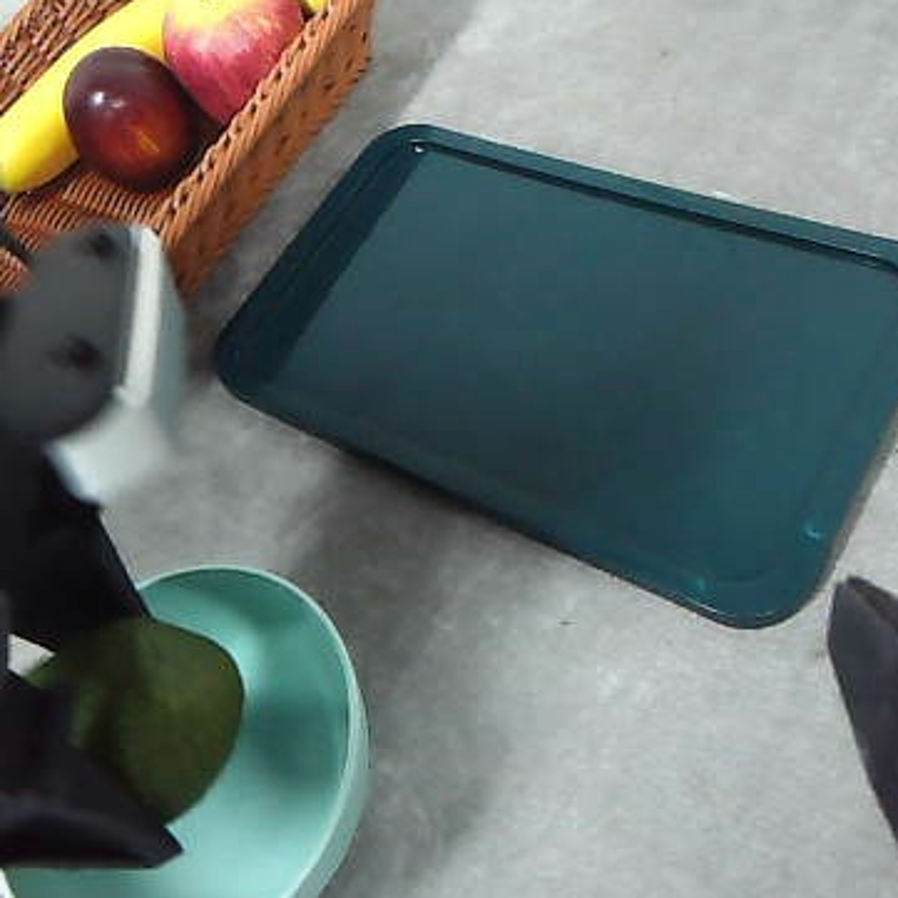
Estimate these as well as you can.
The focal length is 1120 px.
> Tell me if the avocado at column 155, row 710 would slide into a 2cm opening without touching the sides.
No
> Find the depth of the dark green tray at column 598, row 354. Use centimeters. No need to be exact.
It's roughly 44cm from the lens.
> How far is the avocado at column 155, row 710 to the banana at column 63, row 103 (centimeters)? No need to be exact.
Around 35cm.
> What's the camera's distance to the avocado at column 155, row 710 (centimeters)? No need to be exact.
It's about 27cm away.
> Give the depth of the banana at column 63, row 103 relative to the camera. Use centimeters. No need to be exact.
Estimated at 53cm.
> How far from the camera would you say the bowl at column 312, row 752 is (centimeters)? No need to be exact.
The depth is 36cm.
